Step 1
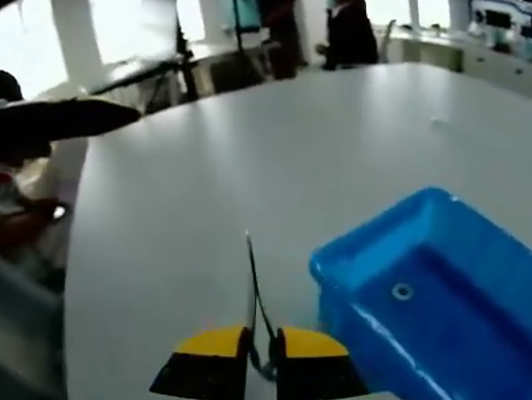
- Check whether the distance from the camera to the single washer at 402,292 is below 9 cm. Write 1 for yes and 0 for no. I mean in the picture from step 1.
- 0
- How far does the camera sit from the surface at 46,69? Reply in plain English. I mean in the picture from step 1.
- Close to 268.0 cm.
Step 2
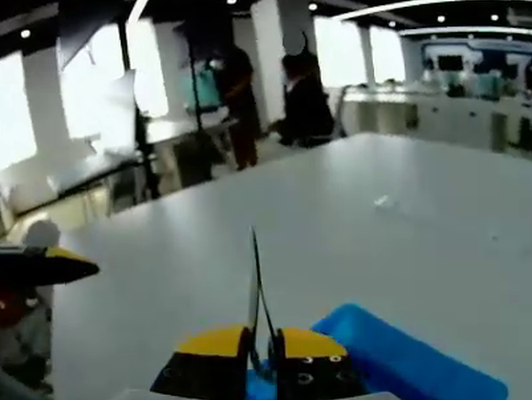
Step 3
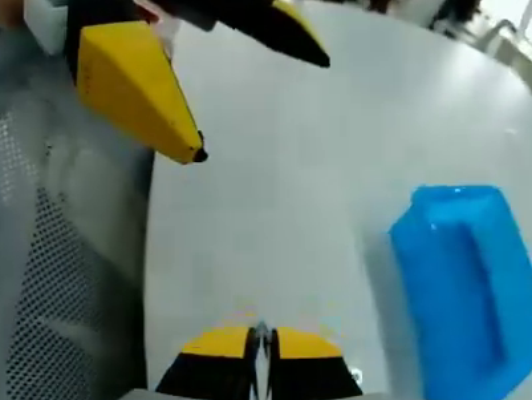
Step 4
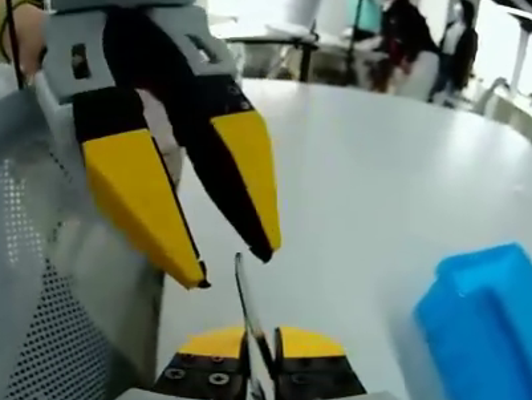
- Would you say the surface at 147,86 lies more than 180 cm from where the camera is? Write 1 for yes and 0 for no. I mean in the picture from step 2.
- 1
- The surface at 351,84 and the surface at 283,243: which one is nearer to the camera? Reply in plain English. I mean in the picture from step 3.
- That would be the surface at 283,243.
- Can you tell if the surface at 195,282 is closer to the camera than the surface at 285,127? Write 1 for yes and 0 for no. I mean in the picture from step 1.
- 1
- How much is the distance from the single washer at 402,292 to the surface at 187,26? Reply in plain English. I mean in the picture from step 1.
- About 411.4 cm apart.
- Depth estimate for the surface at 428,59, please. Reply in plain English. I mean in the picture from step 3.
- 47.6 cm, roughly.
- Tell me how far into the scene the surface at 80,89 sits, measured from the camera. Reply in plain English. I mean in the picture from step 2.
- 303.3 cm or so.
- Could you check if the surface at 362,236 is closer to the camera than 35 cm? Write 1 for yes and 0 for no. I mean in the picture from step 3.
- 1
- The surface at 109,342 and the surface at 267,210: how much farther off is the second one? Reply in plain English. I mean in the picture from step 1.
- 11.3 cm farther.
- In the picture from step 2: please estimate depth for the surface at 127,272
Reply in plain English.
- It's roughly 41.2 cm from the lens.
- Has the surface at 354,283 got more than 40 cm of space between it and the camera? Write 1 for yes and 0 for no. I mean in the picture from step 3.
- 0
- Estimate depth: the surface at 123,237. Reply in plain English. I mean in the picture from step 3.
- The depth is 19.5 cm.
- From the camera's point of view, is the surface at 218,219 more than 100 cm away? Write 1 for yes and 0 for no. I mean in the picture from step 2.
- 0
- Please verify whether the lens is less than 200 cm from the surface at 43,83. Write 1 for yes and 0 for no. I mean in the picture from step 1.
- 0
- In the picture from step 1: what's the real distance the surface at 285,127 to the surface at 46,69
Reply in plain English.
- About 414.4 cm, straight-line.
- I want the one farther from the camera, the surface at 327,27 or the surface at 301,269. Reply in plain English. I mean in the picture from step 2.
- The more distant is the surface at 327,27.
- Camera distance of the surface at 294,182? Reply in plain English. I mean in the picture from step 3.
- Close to 23.7 cm.
